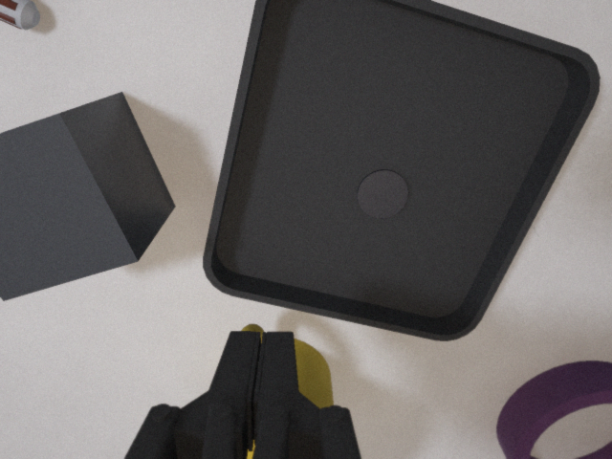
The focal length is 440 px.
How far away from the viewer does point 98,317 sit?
24.4 centimetres

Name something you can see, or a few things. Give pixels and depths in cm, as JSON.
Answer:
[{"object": "block", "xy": [76, 196], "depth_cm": 15.5}, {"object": "tray", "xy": [410, 118], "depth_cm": 20.0}]

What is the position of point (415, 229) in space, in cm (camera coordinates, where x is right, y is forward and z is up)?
(5.5, 22.2, 0.0)

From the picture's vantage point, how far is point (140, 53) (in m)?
0.19

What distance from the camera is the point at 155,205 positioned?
0.20 m

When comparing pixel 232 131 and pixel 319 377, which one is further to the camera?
pixel 319 377

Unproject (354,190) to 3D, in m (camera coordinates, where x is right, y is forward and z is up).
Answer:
(0.023, 0.213, 0.019)

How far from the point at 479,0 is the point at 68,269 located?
0.644 feet

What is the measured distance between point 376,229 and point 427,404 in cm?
12.8

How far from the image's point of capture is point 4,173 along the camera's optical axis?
5.93 inches

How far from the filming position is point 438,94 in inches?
7.70

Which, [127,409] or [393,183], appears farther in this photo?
[127,409]

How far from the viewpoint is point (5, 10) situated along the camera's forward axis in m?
0.17

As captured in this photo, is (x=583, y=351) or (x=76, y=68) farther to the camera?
(x=583, y=351)

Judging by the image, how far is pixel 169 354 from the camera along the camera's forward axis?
0.837ft

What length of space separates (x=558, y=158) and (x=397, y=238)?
0.08 m

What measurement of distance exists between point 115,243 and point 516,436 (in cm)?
24.6

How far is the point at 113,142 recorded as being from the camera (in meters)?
0.17
